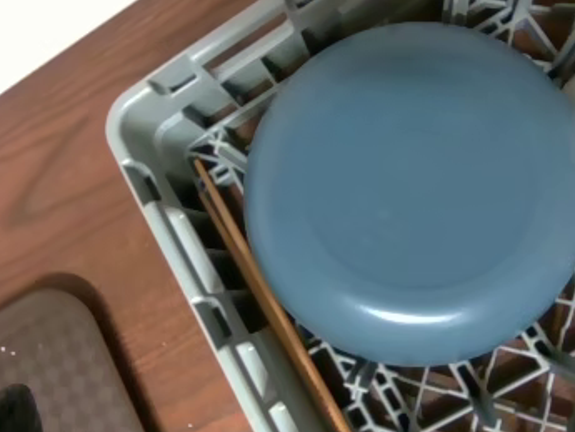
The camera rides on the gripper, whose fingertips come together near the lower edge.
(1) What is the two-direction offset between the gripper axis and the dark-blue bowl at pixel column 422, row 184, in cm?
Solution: right by 6.2 centimetres, down by 2.0 centimetres
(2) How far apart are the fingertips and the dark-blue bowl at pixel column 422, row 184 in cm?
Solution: approximately 19.6 centimetres
